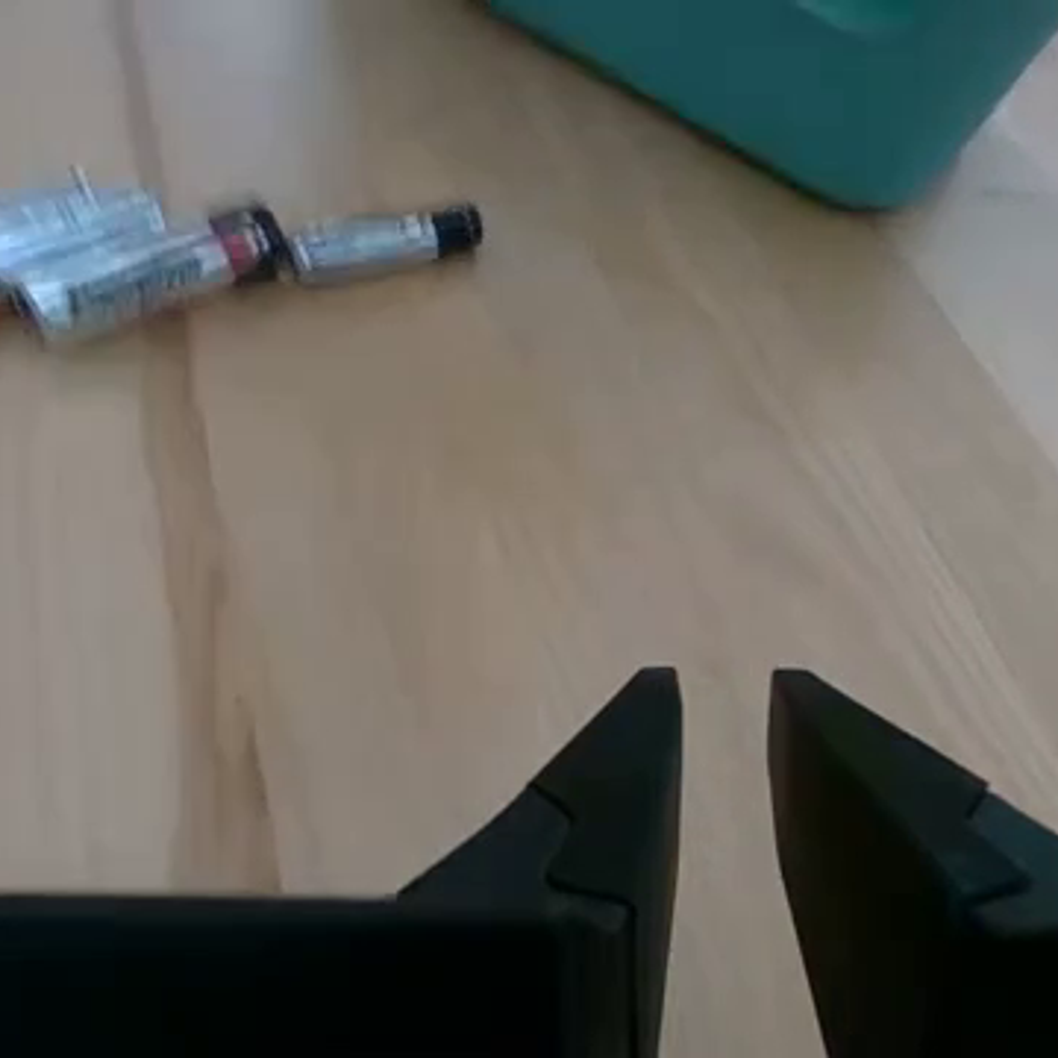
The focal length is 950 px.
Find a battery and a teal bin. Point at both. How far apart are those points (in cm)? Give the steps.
Battery: pixel (133, 277), depth ~ 17.8 cm
Teal bin: pixel (850, 89), depth ~ 23.8 cm
Gap in the image plane ~ 16.2 cm
Depth gap = 23.8 - 17.8 = 6.0 cm
Distance = sqrt(gap in the image plane**2 + depth gap**2) = sqrt(16.2**2 + 6.0**2) = 17.3 cm
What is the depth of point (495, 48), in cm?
27.6
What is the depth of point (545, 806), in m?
0.070
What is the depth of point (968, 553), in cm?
20.8
